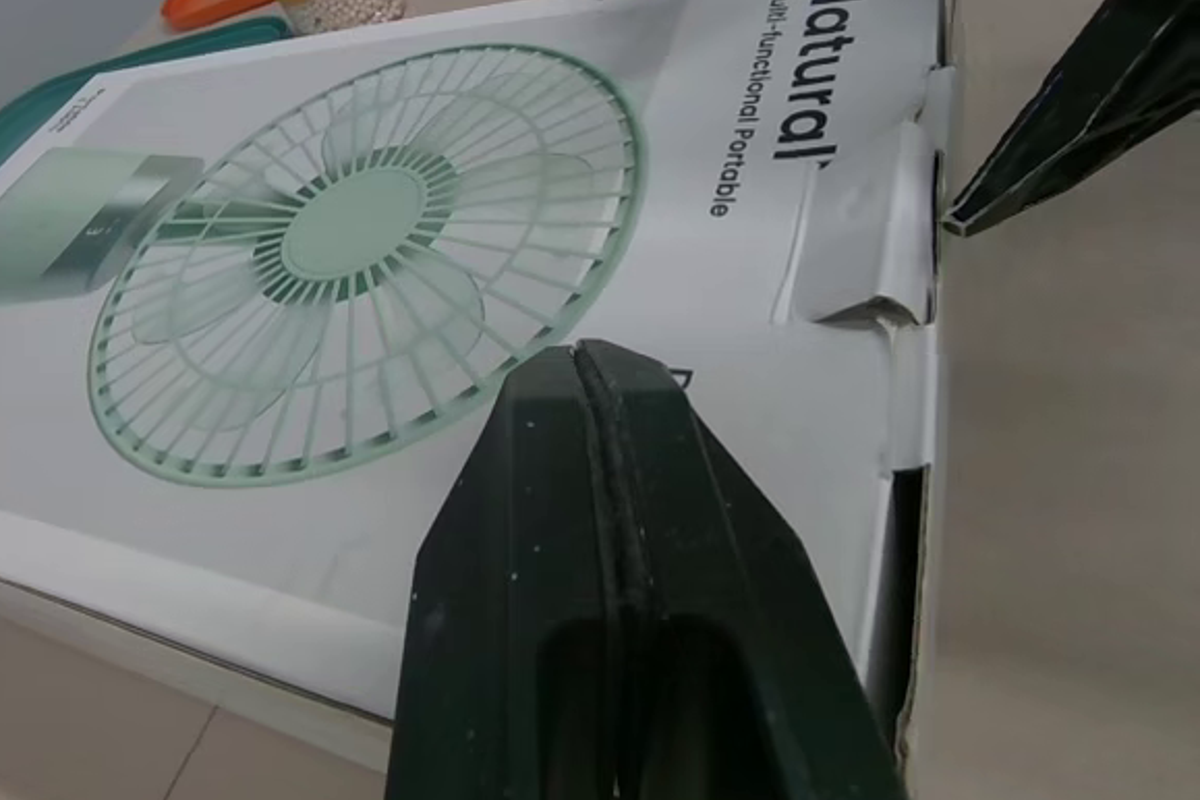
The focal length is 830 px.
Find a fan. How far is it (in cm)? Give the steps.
Position in the image: (419, 226)
Edge pixels: (98, 419), (633, 118)
Size in pixels = sqrt((633 - 98)^2 + (419 - 118)^2) = 614 px
Physical size ≈ 10.7 cm
Depth = focal length * physical size / size in pixels = 830 * 10.7 / 614 = 14.5 cm
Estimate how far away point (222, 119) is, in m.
0.205
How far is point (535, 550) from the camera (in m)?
0.063
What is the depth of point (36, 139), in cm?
23.8
